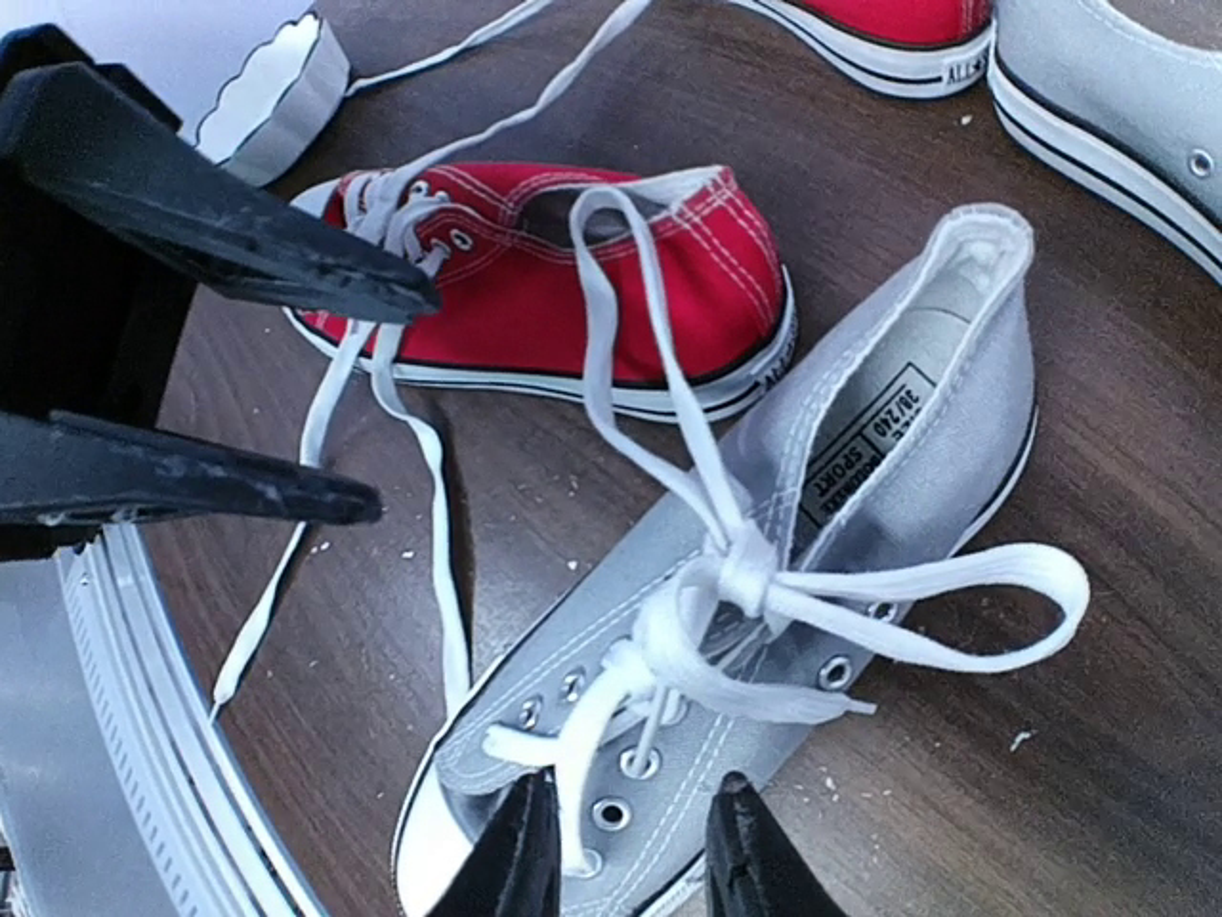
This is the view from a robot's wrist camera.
the red sneaker at [506, 333] vs the knot at [749, 568], which is further away Answer: the red sneaker
Guess the length of the knot at [749, 568]. Answer: 1.3 cm
Using depth, how far is the grey shoe at [1114, 104] from the red sneaker at [506, 333]? Answer: 20.5 cm
